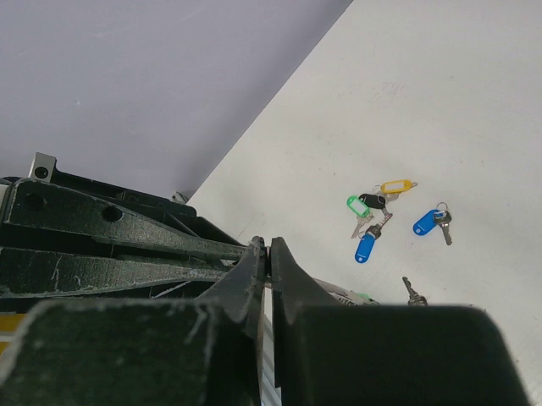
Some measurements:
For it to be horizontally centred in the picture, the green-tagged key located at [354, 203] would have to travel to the left.
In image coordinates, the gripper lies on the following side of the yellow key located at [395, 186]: left.
